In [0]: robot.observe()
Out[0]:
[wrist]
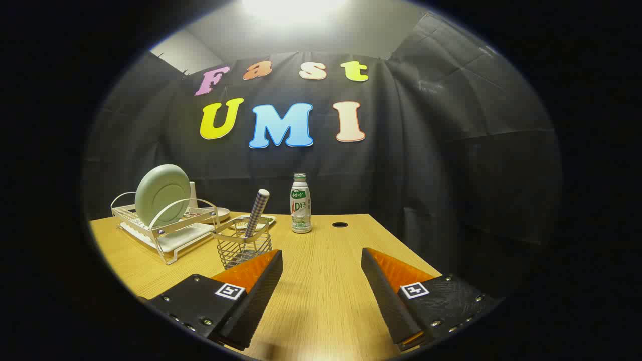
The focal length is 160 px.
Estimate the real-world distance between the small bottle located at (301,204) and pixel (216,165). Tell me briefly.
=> Roughly 64.8 cm in a straight line.
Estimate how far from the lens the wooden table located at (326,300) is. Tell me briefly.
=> Looks like 17.2 cm.
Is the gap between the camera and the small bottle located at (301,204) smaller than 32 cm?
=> Nope
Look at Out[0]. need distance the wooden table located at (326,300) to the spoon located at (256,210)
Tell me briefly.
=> 16.9 cm or so.
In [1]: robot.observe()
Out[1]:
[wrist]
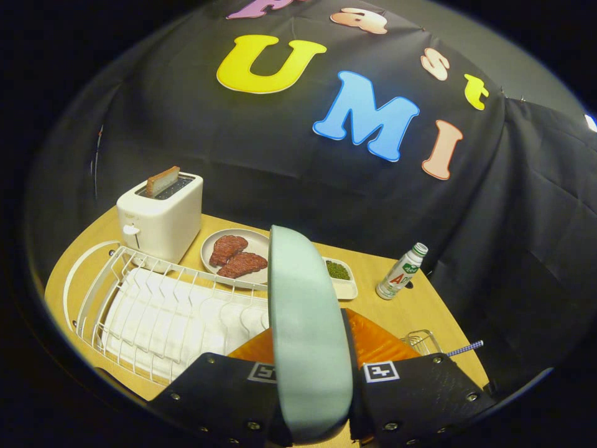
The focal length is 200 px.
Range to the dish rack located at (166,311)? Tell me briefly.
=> I'd say 26.5 cm.
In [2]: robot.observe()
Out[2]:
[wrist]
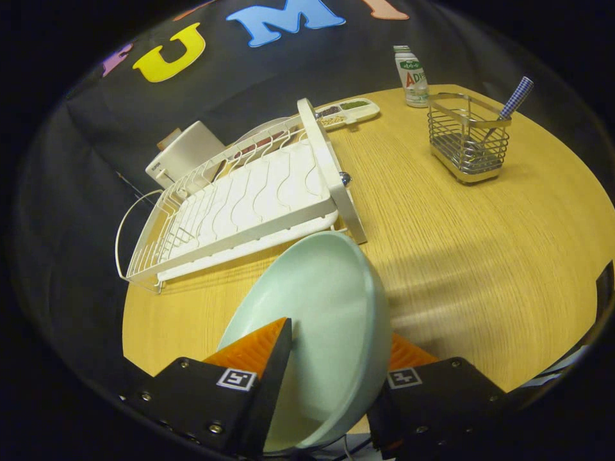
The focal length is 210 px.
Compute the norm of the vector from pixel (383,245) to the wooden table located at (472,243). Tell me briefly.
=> They're about 9.1 cm apart.
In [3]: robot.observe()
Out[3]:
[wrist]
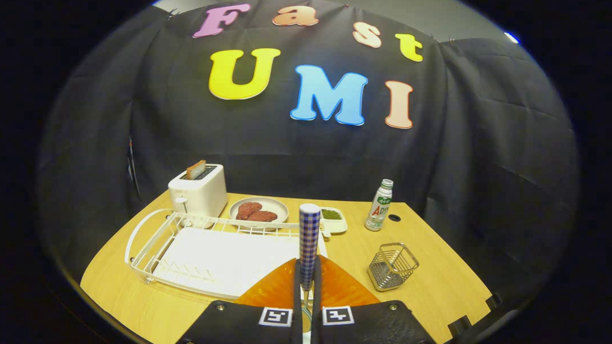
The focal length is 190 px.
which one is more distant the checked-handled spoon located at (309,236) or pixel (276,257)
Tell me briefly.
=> Pixel (276,257) is more distant.
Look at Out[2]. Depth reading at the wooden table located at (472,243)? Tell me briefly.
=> Depth: 15.2 cm.
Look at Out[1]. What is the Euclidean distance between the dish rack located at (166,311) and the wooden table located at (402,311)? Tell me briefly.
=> Around 55.1 cm, point to point.
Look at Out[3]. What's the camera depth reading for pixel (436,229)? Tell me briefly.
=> Looks like 84.1 cm.
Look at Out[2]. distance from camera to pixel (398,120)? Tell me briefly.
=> Its depth is about 34.6 cm.
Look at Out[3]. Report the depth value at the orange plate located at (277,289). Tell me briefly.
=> About 8.5 cm from the camera.
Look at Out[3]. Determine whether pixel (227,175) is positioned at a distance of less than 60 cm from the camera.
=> Nope
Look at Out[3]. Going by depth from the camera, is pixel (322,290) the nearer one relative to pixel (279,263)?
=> Yep
